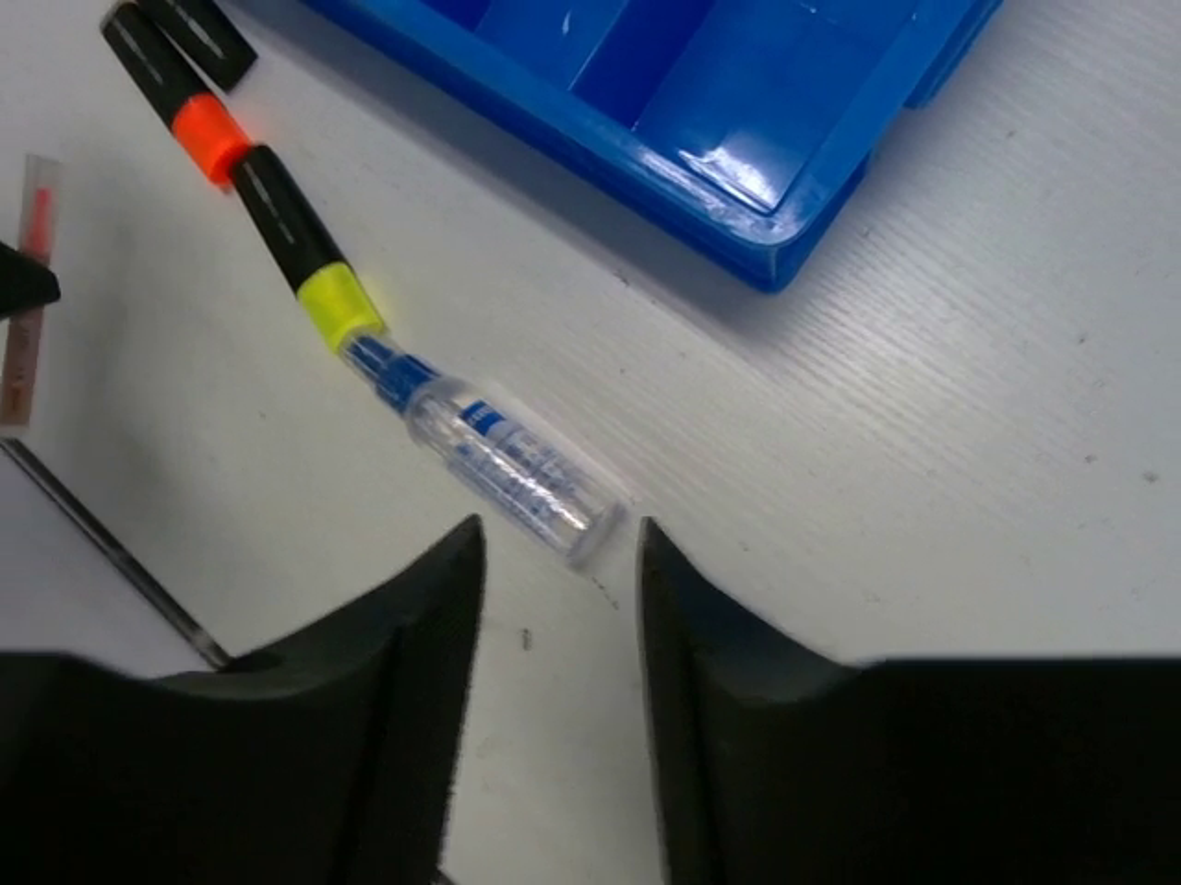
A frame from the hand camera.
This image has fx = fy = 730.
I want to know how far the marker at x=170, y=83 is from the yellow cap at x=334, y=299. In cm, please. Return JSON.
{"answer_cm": 13.5}
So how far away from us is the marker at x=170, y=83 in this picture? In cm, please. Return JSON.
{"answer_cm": 32.6}
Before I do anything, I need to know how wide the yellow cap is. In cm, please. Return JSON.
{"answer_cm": 2.5}
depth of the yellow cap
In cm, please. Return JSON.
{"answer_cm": 30.4}
